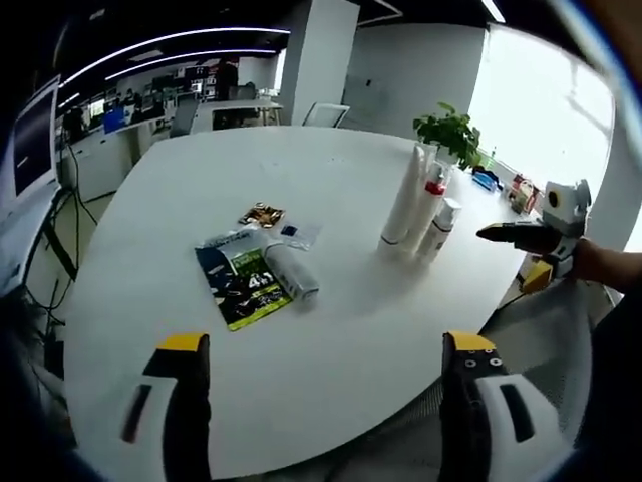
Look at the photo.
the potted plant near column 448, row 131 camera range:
77.2 centimeters
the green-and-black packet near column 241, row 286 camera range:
24.9 centimeters
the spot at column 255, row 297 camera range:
24.2 centimeters
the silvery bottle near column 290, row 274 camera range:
24.4 centimeters
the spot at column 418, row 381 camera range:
18.6 centimeters
